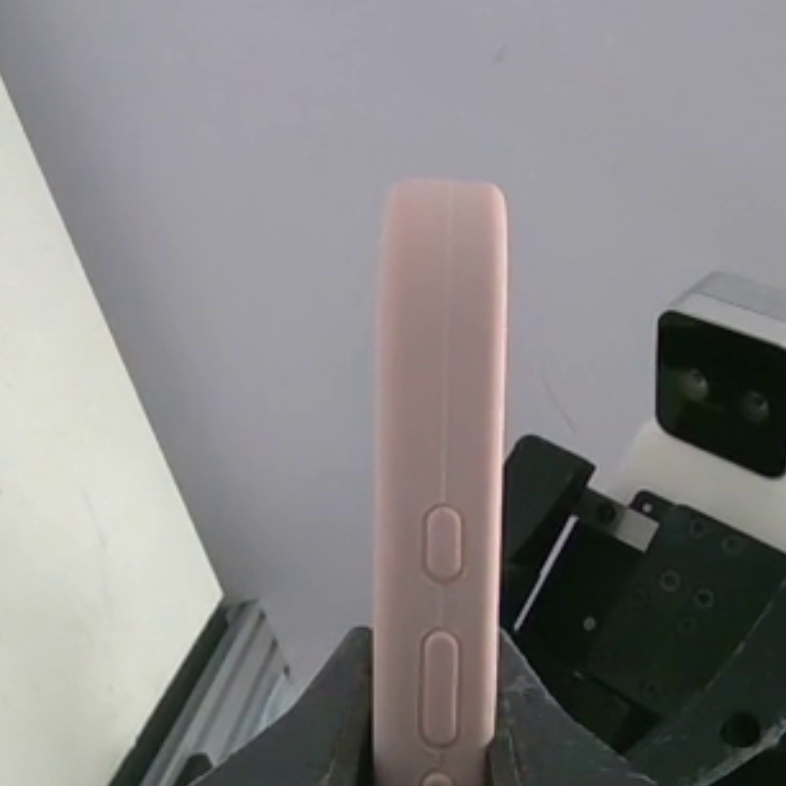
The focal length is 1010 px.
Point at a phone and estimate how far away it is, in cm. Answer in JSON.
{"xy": [441, 318], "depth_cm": 10.0}
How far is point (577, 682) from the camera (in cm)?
27.0
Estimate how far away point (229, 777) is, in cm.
8.9
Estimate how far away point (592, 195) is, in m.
0.731
